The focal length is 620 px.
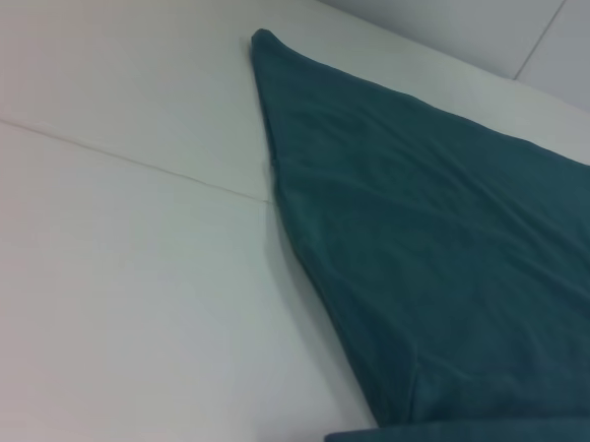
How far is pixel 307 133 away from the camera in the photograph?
449 mm

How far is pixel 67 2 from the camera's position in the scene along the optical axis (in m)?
0.467

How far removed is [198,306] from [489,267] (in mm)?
214

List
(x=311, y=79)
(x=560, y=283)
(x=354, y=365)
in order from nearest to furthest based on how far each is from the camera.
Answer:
(x=354, y=365) → (x=560, y=283) → (x=311, y=79)

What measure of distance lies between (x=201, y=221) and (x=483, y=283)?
176 mm

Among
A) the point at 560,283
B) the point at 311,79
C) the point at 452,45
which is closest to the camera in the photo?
the point at 560,283

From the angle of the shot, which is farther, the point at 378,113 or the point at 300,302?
the point at 378,113

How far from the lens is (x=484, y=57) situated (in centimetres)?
95.2

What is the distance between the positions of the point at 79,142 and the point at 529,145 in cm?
49.7

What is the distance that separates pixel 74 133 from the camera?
0.326 metres

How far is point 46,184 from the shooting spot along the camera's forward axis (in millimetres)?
281

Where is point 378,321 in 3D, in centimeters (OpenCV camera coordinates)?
(3.8, 4.6, 28.3)

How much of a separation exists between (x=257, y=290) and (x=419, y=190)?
20.7cm

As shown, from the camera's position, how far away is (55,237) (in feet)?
0.837

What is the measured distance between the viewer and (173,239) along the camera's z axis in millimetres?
288

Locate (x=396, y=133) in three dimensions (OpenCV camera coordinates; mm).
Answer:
(87, -75, 531)

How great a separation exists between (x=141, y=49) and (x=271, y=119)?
0.111 metres

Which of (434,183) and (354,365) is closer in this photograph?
(354,365)

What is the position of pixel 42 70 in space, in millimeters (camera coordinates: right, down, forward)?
(-150, -89, 367)

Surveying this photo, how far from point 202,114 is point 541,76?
0.738 metres

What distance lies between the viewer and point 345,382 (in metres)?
0.258

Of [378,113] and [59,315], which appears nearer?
[59,315]

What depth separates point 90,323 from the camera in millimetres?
226
